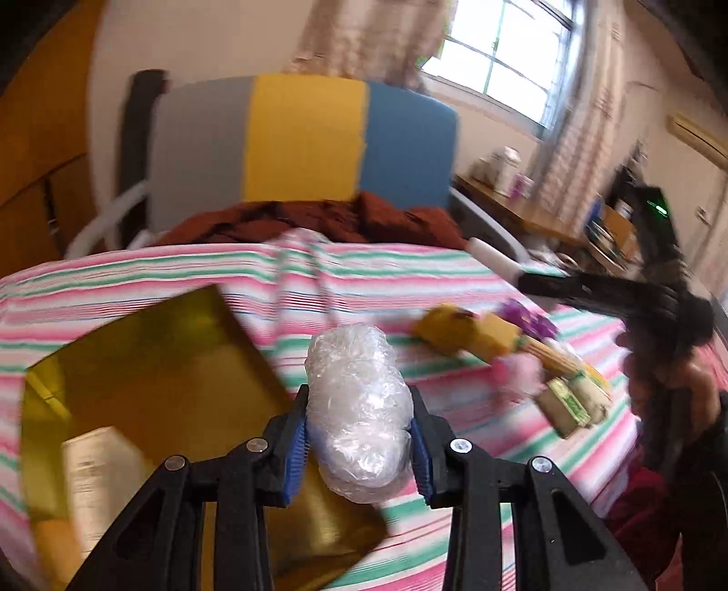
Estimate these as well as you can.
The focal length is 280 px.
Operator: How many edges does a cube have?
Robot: Twelve edges
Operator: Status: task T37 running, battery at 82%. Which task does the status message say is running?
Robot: The status message says task T37 is running.
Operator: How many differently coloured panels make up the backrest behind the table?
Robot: Three panels
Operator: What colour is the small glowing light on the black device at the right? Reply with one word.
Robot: Green
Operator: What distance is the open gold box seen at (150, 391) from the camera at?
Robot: Depth: 21.5 cm.
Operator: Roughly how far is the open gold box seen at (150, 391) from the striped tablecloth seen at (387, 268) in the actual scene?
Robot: My estimate is 37.0 cm.
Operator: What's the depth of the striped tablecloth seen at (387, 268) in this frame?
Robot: About 43.9 cm from the camera.
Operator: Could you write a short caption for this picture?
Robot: A gripper holds a bundle in clear wrapping above a table with a striped cloth.
